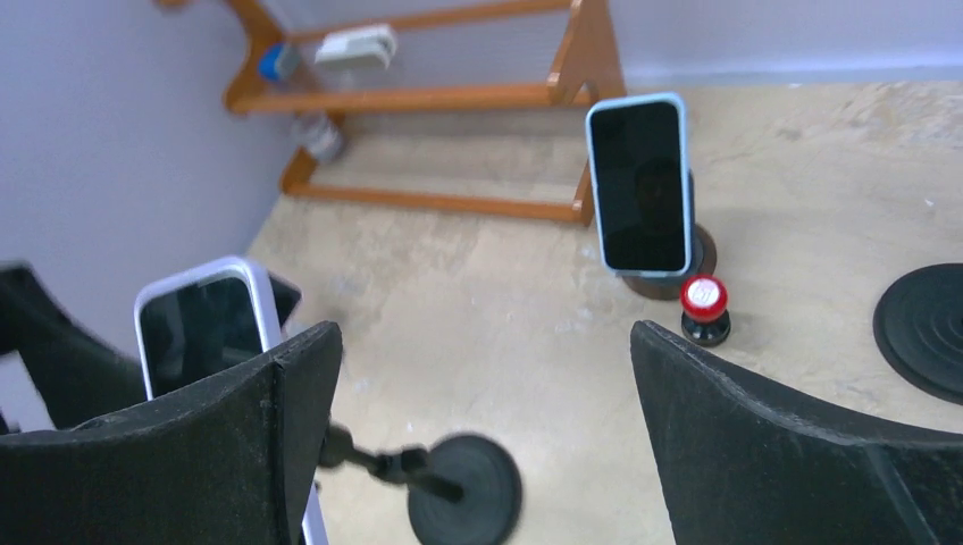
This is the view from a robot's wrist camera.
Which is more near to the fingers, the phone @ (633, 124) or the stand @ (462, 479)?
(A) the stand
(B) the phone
B
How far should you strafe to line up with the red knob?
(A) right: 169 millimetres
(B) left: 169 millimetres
A
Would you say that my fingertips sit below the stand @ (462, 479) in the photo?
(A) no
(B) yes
A
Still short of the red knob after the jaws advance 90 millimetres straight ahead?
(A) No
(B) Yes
B
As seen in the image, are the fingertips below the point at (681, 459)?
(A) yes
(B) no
B
